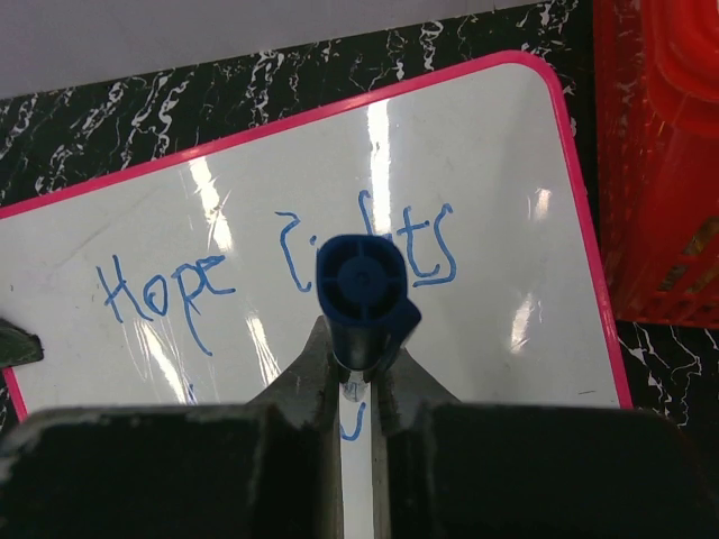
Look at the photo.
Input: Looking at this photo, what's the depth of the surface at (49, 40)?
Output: 23.6in
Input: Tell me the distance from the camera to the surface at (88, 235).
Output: 10.0in
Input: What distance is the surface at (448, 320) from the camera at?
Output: 9.2in
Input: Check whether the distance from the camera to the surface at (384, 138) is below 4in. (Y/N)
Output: N
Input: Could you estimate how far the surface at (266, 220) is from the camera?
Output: 9.5in
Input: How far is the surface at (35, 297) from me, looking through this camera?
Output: 10.3in
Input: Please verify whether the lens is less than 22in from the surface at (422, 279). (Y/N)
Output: Y
